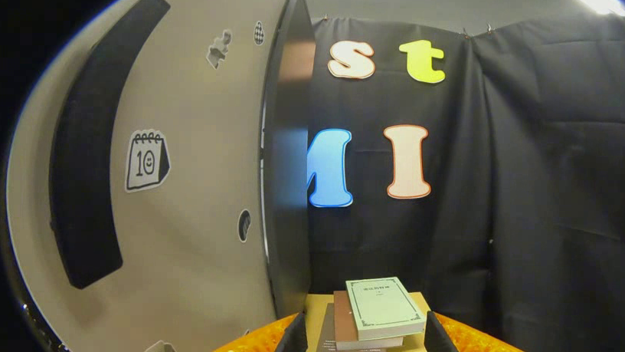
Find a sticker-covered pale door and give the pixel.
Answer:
(179,165)

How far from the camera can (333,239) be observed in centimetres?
77.2

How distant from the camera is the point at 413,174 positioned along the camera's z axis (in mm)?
777

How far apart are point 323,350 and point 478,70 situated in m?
1.19

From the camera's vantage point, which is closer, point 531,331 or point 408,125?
point 531,331

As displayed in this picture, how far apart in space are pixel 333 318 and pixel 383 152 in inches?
23.74

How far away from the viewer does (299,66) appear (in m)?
0.48

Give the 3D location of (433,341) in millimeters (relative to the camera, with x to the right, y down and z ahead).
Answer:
(61, 100, 90)

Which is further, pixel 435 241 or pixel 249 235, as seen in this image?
pixel 435 241

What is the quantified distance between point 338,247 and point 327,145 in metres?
0.38

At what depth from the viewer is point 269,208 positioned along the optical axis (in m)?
0.34

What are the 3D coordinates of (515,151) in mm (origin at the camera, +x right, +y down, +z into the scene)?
(619, -122, 569)

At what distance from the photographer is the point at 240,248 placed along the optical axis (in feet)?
0.87

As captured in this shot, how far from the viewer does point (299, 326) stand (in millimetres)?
123

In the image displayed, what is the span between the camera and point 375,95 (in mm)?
819

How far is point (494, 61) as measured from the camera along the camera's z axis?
0.66 meters

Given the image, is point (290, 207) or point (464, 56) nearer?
point (290, 207)

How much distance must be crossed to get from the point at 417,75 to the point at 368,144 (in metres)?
0.39
